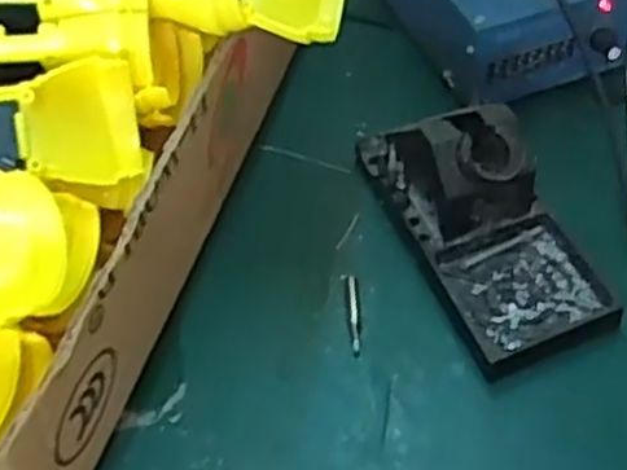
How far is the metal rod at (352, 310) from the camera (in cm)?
45.0
